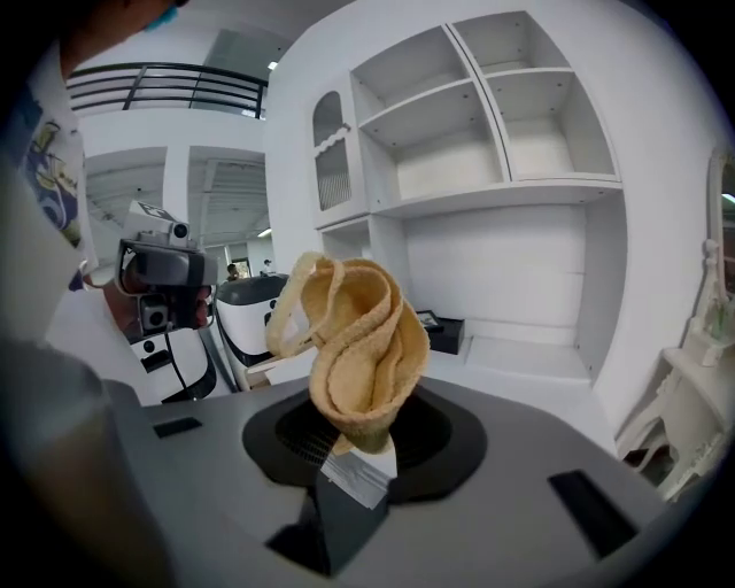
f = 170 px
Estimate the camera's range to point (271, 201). approx. 1.480m
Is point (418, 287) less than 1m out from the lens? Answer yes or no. yes
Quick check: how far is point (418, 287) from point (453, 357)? approx. 0.338m
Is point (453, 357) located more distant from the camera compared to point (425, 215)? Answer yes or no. no
